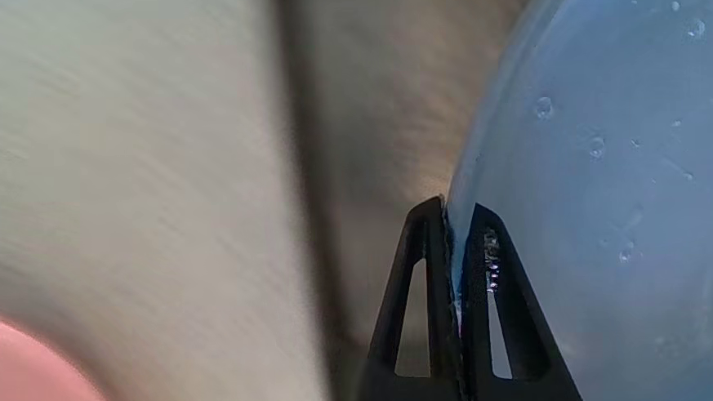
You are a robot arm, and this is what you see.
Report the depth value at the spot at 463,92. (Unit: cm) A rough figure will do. 28 centimetres
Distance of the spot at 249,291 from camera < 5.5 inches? nope
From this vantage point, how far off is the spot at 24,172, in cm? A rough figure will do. 25 centimetres
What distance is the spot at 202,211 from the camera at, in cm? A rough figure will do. 26 centimetres
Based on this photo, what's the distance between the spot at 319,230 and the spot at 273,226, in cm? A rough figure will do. 2 centimetres
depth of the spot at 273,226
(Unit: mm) 262 millimetres
